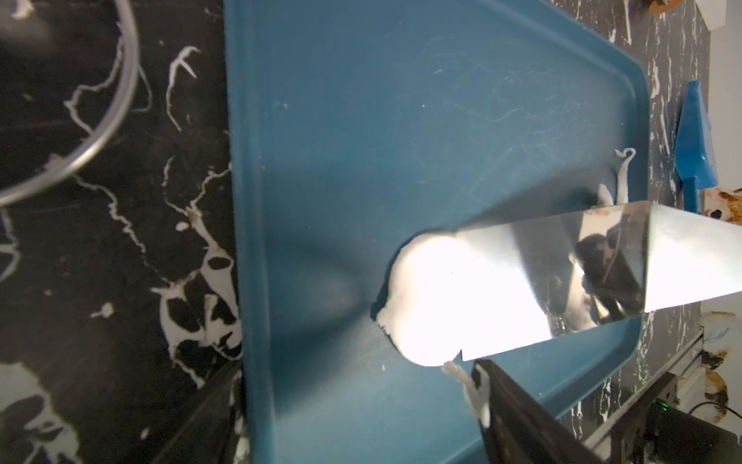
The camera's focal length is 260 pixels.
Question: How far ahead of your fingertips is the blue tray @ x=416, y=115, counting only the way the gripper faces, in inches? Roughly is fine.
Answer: About 3 in

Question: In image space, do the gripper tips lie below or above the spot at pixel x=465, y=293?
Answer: Below

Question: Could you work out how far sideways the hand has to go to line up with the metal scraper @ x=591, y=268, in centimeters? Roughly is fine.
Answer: 13 cm right

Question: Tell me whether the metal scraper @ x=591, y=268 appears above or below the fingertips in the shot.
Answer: Above

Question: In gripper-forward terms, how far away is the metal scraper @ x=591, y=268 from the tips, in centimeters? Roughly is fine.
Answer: About 6 cm

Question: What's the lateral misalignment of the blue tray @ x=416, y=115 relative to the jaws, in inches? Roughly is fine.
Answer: 1 in right

